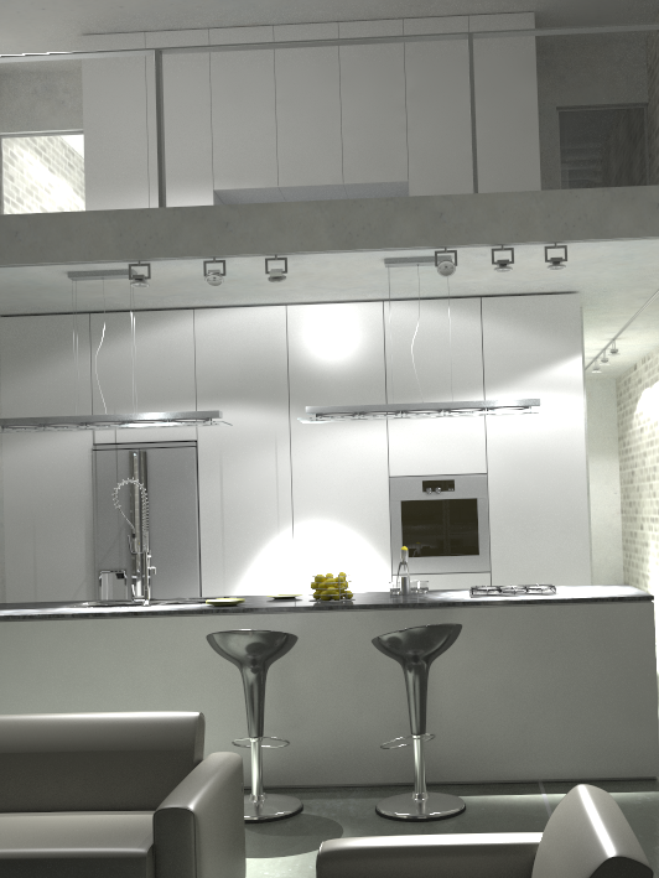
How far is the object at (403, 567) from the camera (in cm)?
651.2
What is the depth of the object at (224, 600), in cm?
614.5
